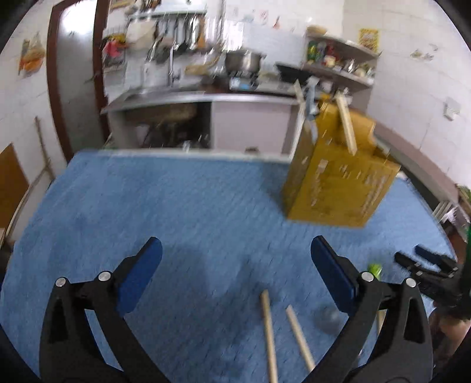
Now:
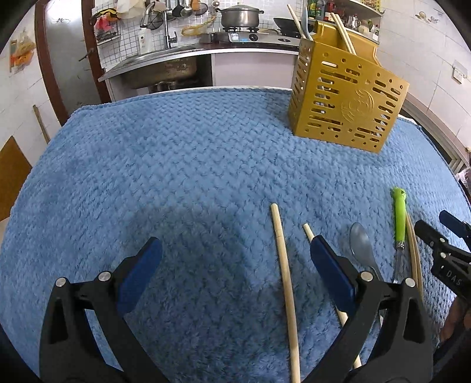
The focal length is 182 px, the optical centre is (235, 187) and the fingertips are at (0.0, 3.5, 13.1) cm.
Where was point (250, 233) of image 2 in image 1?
[241, 314]
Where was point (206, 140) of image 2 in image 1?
[206, 224]
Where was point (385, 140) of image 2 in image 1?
[370, 215]
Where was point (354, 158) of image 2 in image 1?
[339, 238]
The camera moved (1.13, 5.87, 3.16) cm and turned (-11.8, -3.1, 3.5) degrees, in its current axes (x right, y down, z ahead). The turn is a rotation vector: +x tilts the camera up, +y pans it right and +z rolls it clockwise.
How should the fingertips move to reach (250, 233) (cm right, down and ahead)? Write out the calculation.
In image 1: (241, 314)
Lens distortion: too large to triangulate
Estimated depth ≈ 14.3 cm
Right of the camera = (x - centre x) * depth / focal length = (250 - 235) * 14.3 / 182 = 1.2 cm
Down from the camera = (y - centre y) * depth / focal length = (233 - 187) * 14.3 / 182 = 3.6 cm
From the fingertips = (right, down, depth) - fingertips = (1.2, 3.6, 14.3) - (0.0, 3.5, 13.1) = (1.2, 0.1, 1.2) cm
Is that point where the fingertips would close? maybe
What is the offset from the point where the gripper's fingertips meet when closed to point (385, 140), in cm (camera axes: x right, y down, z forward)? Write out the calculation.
In image 1: (370, 215)
Lens distortion: too large to triangulate
Estimated depth ≈ 20.0 cm
Right of the camera ≈ 22.9 cm
Down from the camera ≈ -7.3 cm
From the fingertips = (right, down, depth) - fingertips = (22.9, -7.3, 20.0) - (0.0, 3.5, 13.1) = (22.9, -10.8, 6.9) cm
Is that point where the fingertips would close? no
